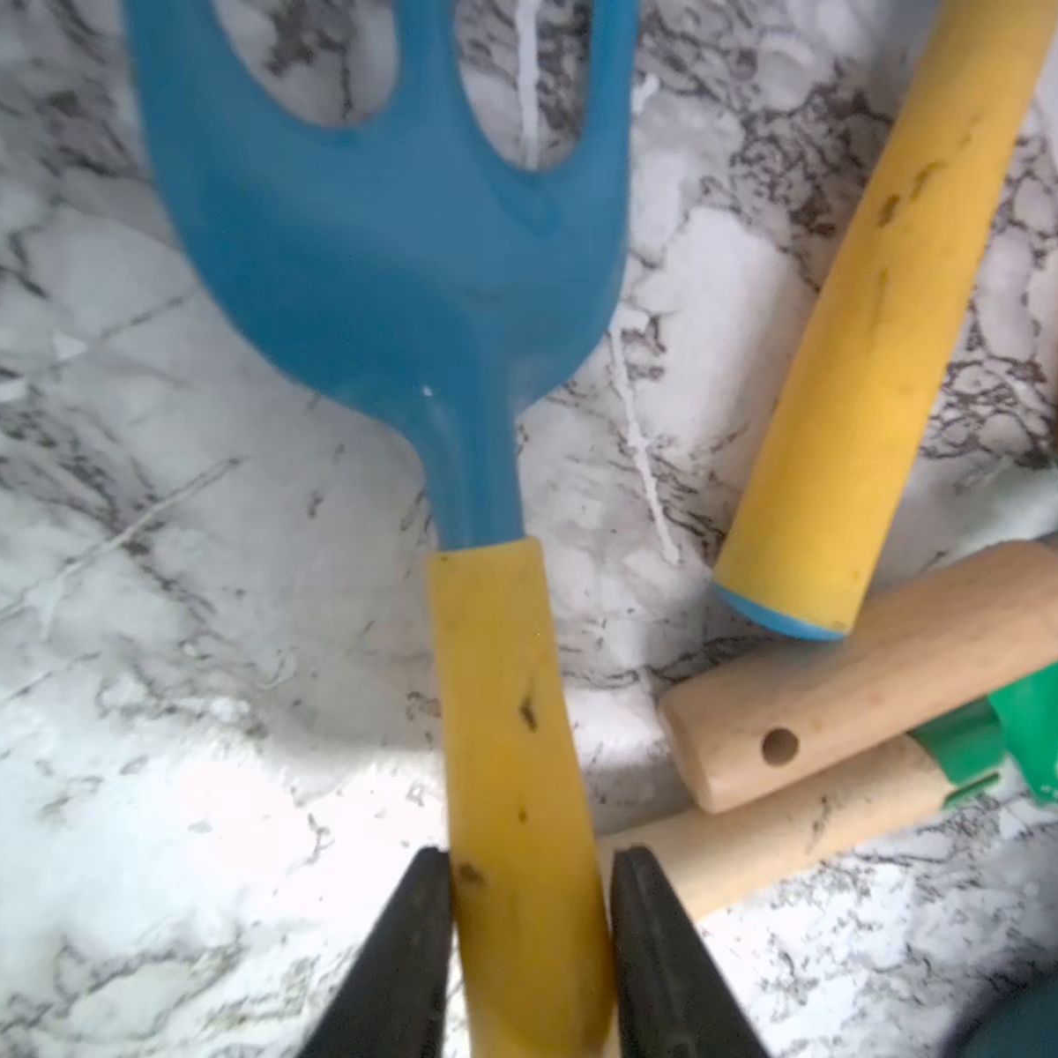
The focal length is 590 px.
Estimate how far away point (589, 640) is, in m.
0.12
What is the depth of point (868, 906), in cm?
15.1
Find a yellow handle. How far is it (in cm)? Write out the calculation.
Location: (525, 853)
Endpoints: (448, 811), (585, 793)
Span in the image = sqrt((585 - 448)^2 + (811 - 793)^2) = 138 px
True span: about 1.8 cm
Depth = focal length * true span / span in the image = 590 * 1.8 / 138 = 7.7 cm
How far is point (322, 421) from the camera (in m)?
0.10
